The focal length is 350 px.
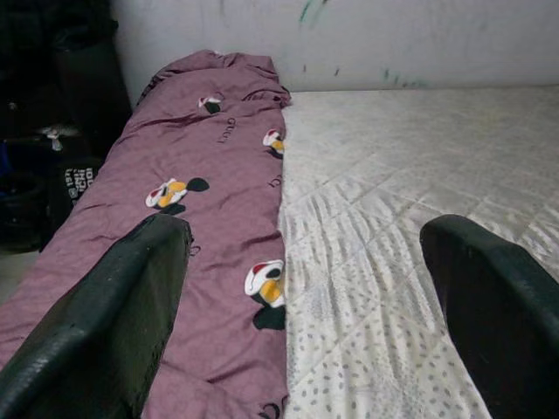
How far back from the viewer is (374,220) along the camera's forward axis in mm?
700

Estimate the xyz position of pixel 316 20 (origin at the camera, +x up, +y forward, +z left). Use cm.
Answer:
(63.0, 120.1, -12.2)

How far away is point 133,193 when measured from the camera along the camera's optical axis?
0.775 meters

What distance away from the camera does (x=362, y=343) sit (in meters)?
0.489

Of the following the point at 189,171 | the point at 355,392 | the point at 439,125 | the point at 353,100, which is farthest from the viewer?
the point at 353,100

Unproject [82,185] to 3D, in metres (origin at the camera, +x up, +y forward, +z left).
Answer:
(0.065, 1.088, 0.607)

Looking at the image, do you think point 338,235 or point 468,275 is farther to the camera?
point 338,235

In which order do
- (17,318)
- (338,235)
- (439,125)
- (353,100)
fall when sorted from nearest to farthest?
(17,318) < (338,235) < (439,125) < (353,100)

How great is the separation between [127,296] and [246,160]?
809 mm

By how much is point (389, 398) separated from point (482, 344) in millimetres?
417

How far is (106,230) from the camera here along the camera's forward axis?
683mm

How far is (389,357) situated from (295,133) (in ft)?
2.280

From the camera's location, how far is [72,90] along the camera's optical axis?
984mm

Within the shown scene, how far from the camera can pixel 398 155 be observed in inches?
35.64

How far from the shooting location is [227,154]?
0.881m

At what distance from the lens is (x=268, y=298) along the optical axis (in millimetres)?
527

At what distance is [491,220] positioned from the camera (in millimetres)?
690

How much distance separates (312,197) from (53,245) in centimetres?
51.0

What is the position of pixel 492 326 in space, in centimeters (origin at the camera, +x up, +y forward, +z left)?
(-2.4, 7.2, -4.3)

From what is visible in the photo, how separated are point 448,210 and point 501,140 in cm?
40.6

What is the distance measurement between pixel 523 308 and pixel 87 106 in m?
1.219

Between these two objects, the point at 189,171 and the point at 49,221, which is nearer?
the point at 189,171

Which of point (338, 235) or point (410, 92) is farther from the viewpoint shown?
point (410, 92)
